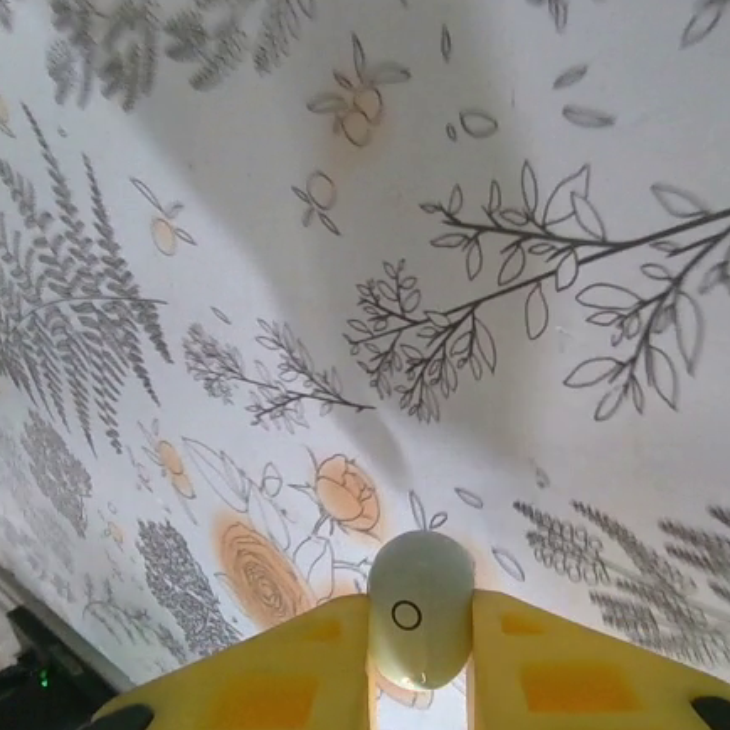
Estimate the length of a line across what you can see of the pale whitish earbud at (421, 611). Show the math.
Physical span ≈ 2.2 cm
Edges: (421, 532), (421, 688)
Span in the image = 688 - 532 = 156 px
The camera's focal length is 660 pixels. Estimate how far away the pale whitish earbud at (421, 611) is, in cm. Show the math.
Depth = focal length · physical span / span in the image = 660 · 2.2 / 156 = 9.3 cm
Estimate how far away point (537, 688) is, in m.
0.071
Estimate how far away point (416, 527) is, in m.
0.116
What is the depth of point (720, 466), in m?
0.074
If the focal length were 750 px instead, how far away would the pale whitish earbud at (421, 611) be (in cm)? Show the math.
Depth = focal length · physical span / span in the image = 750 · 2.2 / 156 = 10.6 cm
